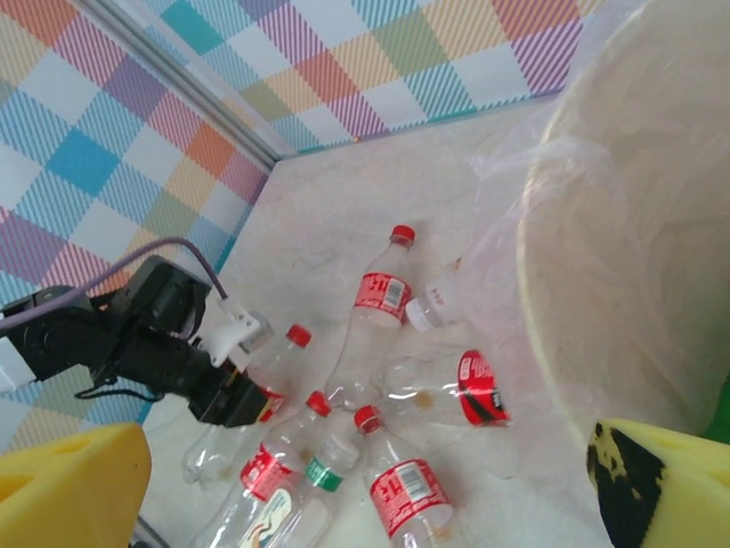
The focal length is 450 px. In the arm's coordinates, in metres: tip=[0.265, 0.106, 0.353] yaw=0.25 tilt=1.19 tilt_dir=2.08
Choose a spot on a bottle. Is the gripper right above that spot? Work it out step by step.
Bottle: pixel (383, 293)
Where the gripper would land: below the image
Error right in the image ≈ -0.161 m
Error up in the image ≈ 0.272 m
Image right, in the arm's axes = (cos(yaw), sin(yaw)) = (cos(0.25), sin(0.25)) = (0.969, 0.247)
Image up, in the arm's axes = (-sin(yaw), cos(yaw)) = (-0.247, 0.969)
Move = error right × image right + error up × image up = -0.161 × (0.969, 0.247) + 0.272 × (-0.247, 0.969) = (-0.223, 0.224) m
Goal = tip + move = (0.265, 0.106) + (-0.223, 0.224) = (0.042, 0.330) m
Distance to move = √((-0.223)² + 0.224²) = 0.316 m
Lined up (within 0.02 m)? 0.316 ≥ 0.02, so no
